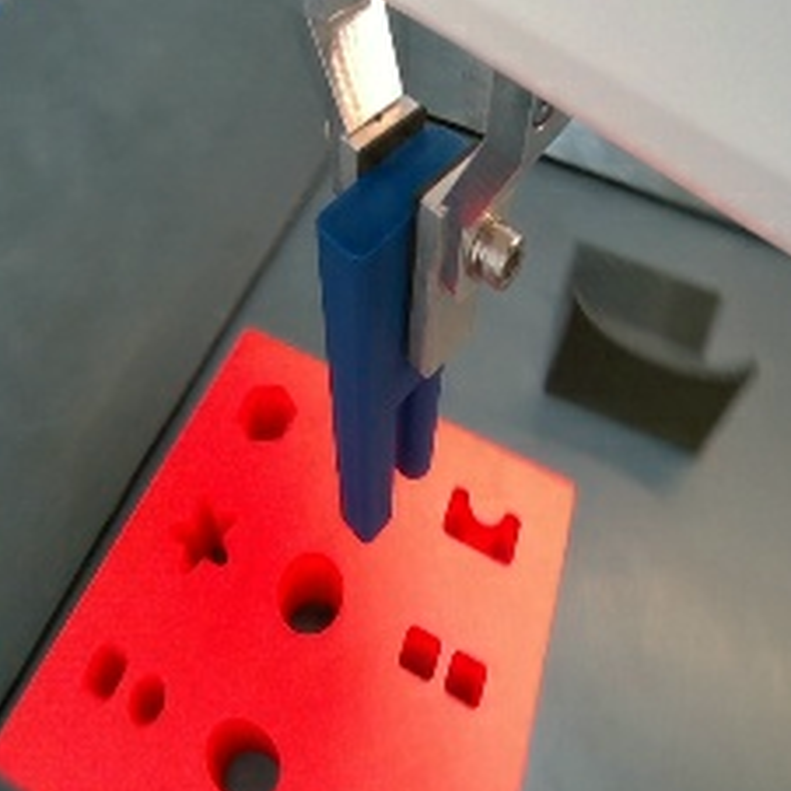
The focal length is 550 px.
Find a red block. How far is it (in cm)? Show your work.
Pixel: (243, 677)
Opposite edges: (106, 558), (523, 757)
Size in the image = √((523 − 106)² + (757 − 558)²) = 462 px
Real size ≈ 22.9 cm
Distance from the camera = focal length × real size / size in the image = 550 × 22.9 / 462 = 27.3 cm
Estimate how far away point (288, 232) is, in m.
0.501
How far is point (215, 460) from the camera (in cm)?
32.9
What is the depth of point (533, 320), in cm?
46.4
